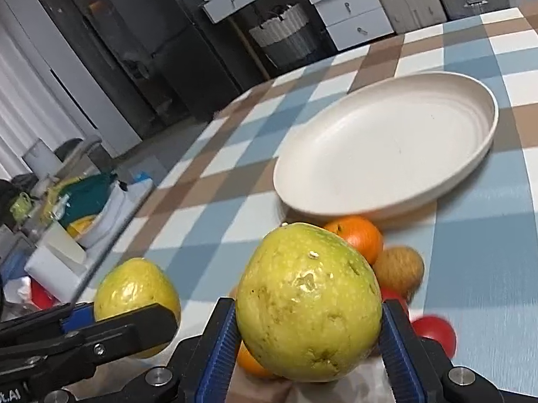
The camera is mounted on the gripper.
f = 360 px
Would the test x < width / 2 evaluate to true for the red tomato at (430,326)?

No.

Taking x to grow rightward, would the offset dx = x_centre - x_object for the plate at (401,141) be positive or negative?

Negative.

